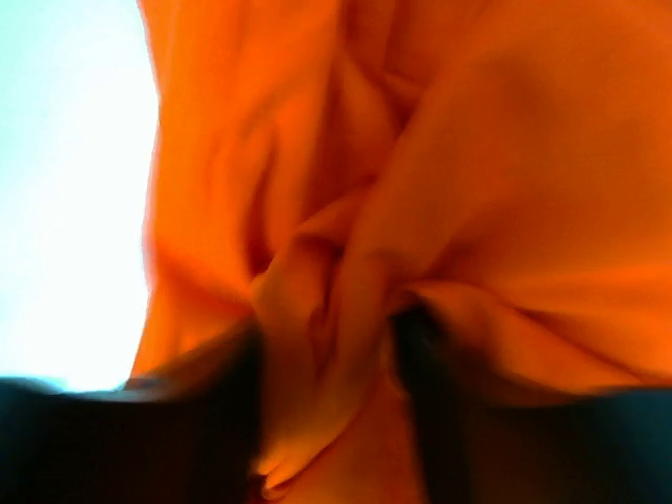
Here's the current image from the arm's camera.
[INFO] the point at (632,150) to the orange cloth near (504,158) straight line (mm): 35
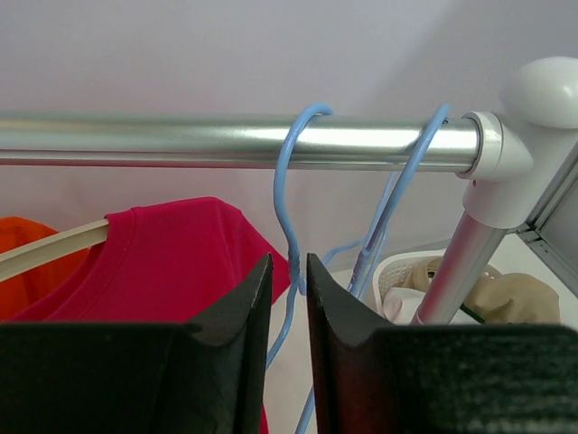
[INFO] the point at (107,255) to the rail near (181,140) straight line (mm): 175
